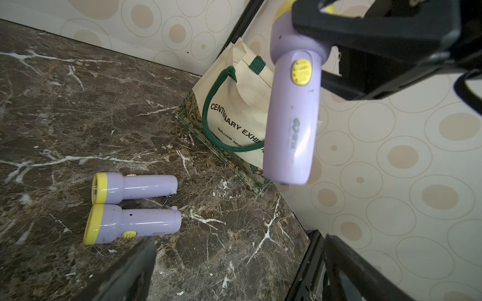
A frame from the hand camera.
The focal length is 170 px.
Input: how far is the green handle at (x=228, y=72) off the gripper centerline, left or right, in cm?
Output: left 1.9 cm
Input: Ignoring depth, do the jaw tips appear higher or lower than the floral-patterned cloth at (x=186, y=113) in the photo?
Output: lower
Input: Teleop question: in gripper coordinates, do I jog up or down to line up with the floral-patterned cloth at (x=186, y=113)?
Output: down
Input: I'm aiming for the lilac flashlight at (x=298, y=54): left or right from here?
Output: right
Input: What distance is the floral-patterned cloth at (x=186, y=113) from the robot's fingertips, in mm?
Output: about 423 mm
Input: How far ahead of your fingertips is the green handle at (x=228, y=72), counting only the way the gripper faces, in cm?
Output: about 28.5 cm
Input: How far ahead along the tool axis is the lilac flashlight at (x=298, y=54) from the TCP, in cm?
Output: about 6.3 cm
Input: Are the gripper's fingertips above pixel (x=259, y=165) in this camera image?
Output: no
